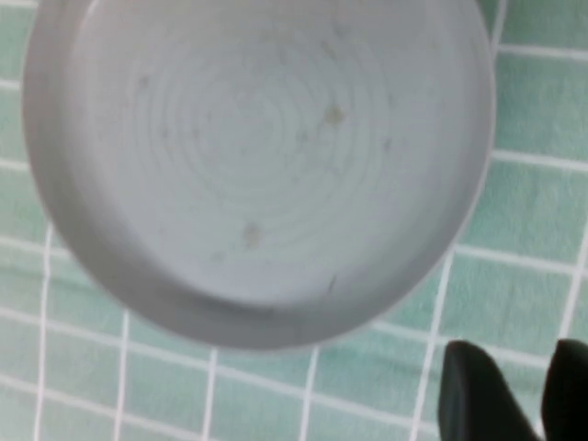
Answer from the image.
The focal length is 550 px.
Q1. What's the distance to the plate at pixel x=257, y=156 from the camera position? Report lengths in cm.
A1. 25.0 centimetres

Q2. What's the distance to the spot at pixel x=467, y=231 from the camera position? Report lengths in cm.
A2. 22.7 centimetres

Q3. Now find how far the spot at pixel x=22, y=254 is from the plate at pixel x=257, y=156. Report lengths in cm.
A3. 14.5 centimetres

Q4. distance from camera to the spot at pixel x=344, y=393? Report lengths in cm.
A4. 25.9 centimetres

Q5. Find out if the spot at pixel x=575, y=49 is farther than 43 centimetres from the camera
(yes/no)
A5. no

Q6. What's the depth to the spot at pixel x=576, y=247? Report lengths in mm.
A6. 217 millimetres

